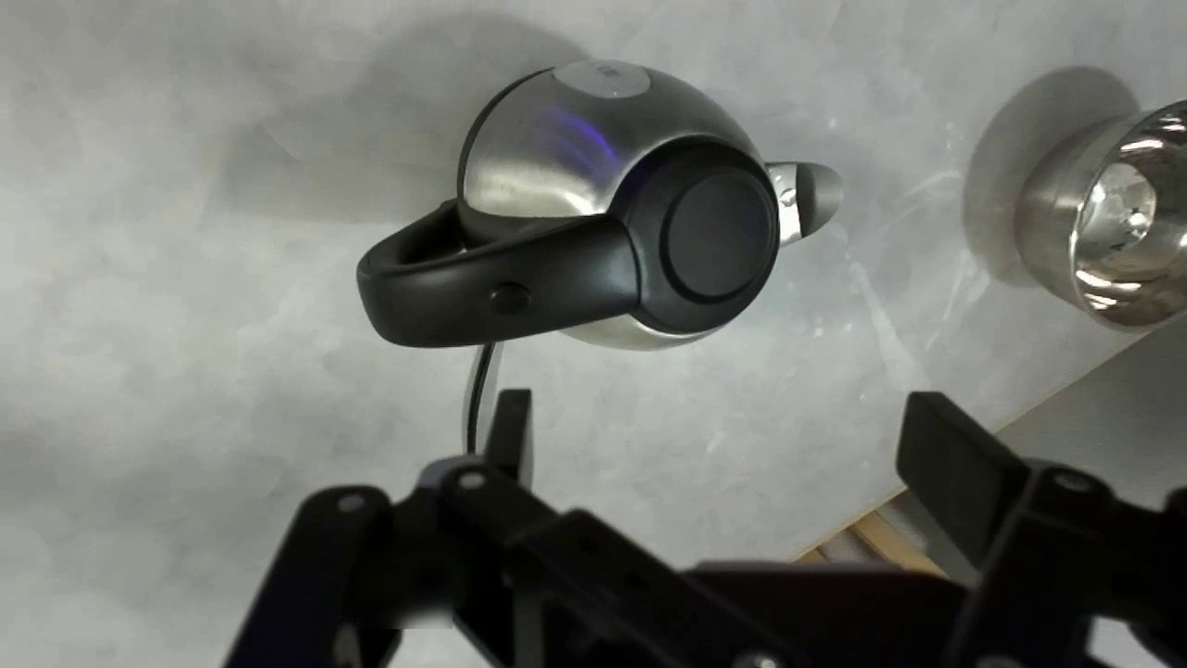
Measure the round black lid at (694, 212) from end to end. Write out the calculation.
Actual span ≈ 8.2 cm
Edge pixels: (680, 142), (718, 326)
Span in pixels = √((718 − 680)² + (326 − 142)²) = 188 px
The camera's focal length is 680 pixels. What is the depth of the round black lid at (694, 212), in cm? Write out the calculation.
Depth = focal length × actual span / span in pixels = 680 × 8.2 / 188 = 29.7 cm
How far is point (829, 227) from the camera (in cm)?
55.7
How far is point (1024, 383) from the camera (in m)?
0.67
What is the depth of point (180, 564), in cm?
51.0
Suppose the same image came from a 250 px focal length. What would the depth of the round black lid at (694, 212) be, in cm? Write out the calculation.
Depth = focal length × actual span / span in pixels = 250 × 8.2 / 188 = 10.9 cm
